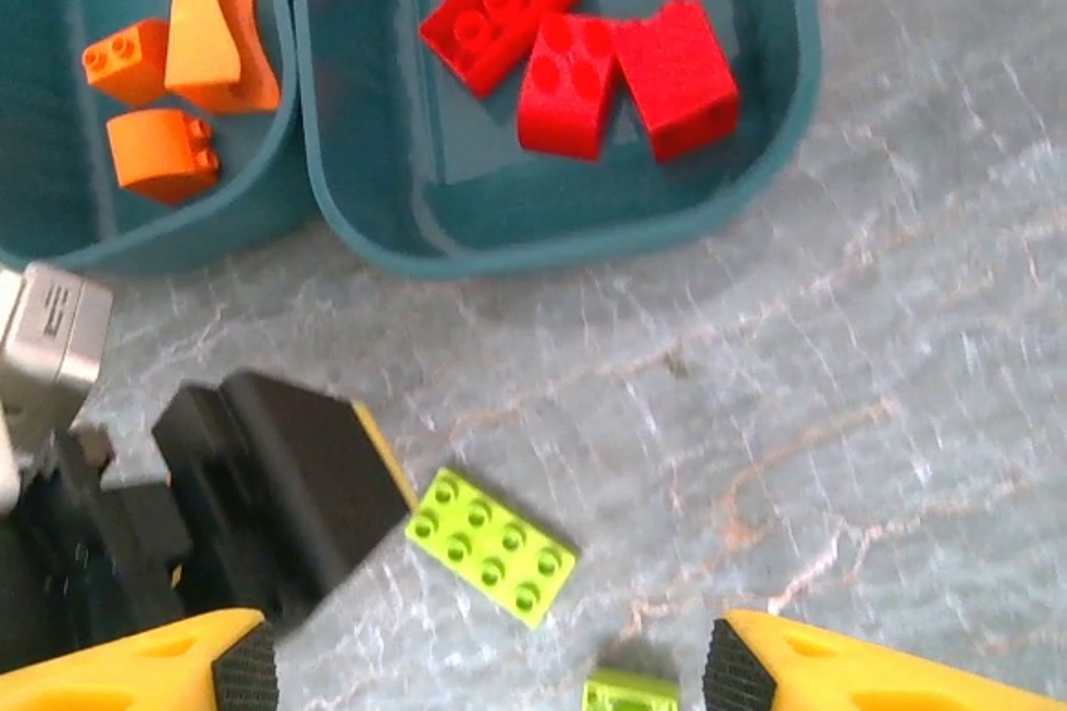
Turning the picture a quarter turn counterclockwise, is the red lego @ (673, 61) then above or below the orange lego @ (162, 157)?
Above.

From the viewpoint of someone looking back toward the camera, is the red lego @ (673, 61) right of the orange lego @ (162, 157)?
No.

